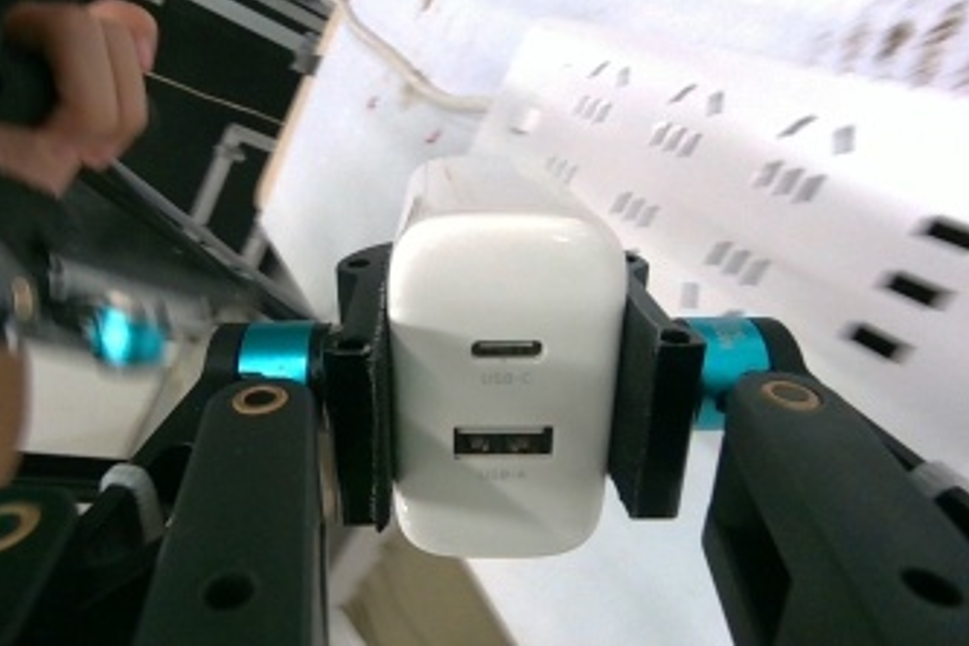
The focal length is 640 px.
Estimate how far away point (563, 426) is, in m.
0.09
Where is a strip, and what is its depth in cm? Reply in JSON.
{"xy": [801, 193], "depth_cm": 16.6}
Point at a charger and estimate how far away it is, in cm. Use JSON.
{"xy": [501, 376], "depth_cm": 9.1}
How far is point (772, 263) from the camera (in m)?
0.17
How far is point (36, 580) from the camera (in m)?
0.05
